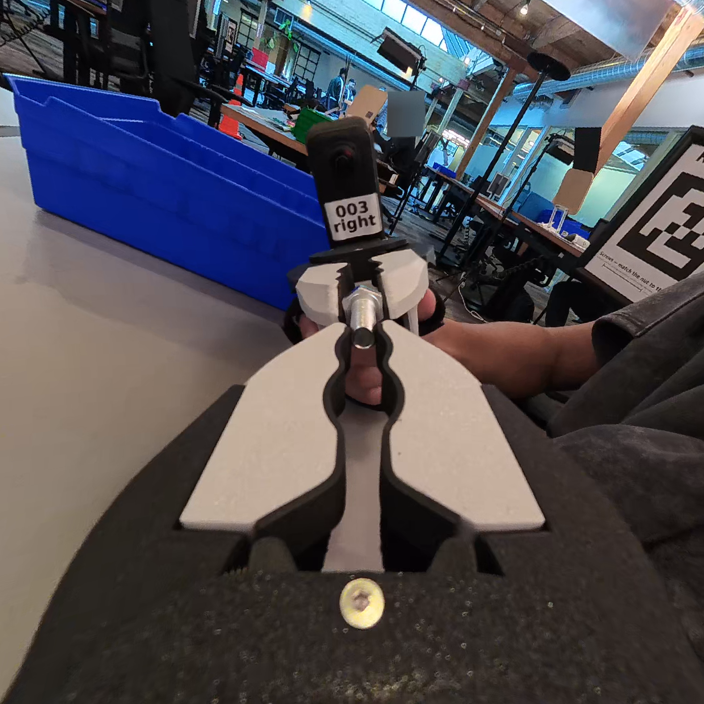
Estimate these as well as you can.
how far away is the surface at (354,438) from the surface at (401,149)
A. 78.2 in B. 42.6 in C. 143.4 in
C
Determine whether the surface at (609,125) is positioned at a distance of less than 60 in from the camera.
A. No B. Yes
A
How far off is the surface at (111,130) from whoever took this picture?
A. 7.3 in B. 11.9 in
B
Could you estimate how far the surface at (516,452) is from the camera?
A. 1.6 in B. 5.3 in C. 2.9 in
C
